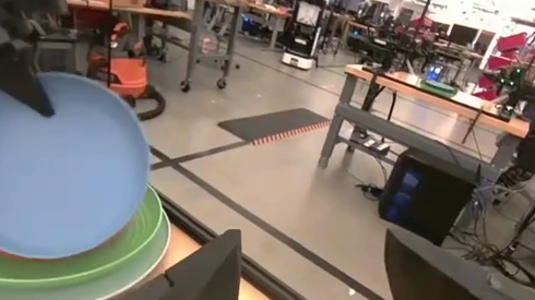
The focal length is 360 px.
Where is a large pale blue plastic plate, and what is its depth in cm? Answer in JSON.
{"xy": [47, 175], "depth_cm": 39.8}
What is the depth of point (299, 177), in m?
2.653
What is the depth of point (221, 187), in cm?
227.1
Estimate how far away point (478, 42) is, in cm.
401.9
